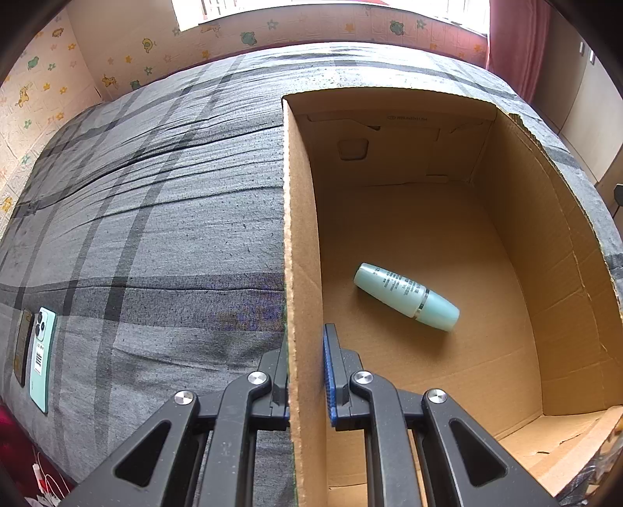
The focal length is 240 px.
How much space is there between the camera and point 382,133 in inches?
7.58

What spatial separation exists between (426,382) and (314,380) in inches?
4.78

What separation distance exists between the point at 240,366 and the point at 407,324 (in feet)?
0.450

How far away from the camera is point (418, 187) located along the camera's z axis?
9.42 inches

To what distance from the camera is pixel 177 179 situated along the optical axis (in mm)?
290

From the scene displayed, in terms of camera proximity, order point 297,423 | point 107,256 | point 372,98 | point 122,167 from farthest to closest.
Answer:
point 122,167 > point 107,256 > point 372,98 > point 297,423

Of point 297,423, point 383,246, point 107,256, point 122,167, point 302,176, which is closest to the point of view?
point 297,423

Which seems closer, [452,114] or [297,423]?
[297,423]

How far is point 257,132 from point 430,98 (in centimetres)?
25.9

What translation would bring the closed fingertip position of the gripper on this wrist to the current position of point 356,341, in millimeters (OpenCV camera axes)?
(38, 21, 47)

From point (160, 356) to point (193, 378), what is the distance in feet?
0.134

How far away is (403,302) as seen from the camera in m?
0.166

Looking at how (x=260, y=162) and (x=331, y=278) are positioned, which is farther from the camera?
(x=260, y=162)

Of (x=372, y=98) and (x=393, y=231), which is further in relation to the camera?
(x=393, y=231)

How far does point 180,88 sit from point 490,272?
81.0cm

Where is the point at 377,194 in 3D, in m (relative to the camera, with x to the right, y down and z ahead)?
(0.074, -0.079, 0.239)

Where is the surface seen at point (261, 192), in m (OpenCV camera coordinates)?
(-0.052, -0.087, 0.259)

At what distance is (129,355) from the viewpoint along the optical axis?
179 mm

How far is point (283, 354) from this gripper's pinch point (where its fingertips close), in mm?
38

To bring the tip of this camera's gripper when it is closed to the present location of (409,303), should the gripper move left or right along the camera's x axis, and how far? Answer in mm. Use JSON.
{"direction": "right", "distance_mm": 75}

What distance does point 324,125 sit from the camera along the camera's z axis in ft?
0.606

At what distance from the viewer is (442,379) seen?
0.505 feet

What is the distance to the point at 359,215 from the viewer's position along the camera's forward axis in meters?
0.229

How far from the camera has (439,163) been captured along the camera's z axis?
0.219m

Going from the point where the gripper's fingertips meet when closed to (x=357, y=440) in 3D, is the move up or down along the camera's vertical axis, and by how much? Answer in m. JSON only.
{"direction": "down", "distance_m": 0.094}

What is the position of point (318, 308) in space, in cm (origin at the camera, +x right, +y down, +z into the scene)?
(0.5, 1.9, 11.4)

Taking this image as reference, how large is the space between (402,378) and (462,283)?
0.333 ft
